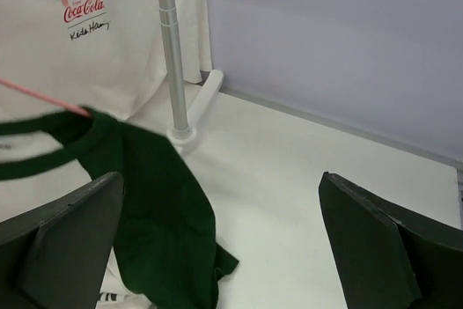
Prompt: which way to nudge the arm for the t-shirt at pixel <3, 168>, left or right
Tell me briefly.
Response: My answer: left.

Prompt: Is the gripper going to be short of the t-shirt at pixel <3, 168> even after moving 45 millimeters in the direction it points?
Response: yes

